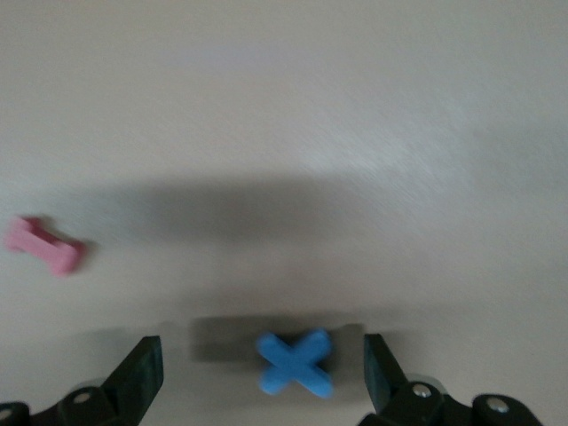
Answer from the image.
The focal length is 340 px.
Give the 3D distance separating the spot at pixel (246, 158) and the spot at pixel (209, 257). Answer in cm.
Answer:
5.0 cm.
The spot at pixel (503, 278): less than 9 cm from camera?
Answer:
No.
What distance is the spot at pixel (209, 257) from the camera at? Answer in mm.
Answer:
163 mm.
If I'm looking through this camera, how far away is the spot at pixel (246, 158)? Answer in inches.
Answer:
6.3 in.
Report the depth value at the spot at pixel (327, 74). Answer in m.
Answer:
0.156 m.
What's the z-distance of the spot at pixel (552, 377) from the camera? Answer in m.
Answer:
0.156 m.
